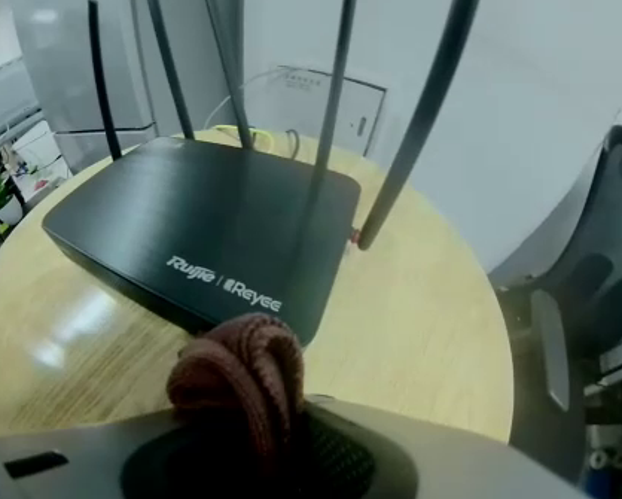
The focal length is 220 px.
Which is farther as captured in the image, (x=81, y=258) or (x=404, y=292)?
(x=404, y=292)

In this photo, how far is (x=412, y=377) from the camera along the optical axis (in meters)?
0.134

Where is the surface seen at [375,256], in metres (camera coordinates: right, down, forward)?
(0.059, 0.006, 0.204)

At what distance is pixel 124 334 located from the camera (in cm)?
11.2

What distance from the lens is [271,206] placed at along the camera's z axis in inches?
6.13

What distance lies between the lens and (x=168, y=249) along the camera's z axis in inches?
4.54

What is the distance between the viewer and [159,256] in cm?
11.0

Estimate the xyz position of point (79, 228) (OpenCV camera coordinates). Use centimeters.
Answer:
(-16.6, -2.2, 11.3)

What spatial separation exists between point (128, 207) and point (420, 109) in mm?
201

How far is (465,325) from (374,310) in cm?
8.8

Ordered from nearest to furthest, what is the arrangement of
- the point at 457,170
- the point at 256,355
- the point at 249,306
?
the point at 256,355 < the point at 249,306 < the point at 457,170

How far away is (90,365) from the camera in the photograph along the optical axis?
9.1 cm

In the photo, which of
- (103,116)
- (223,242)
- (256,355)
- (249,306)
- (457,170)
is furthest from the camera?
(457,170)

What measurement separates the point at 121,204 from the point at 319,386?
0.632 feet

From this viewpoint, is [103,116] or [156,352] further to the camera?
[103,116]

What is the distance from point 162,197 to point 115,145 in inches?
5.35

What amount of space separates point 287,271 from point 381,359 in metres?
0.089

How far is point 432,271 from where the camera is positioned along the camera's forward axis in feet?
0.678

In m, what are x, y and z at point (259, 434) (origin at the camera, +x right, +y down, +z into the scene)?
(-0.018, 0.072, 0.069)

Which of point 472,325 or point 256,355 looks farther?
point 472,325

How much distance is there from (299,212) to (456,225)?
60.5 cm

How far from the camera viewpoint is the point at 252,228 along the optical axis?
0.137m

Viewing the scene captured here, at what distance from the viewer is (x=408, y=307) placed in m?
0.173
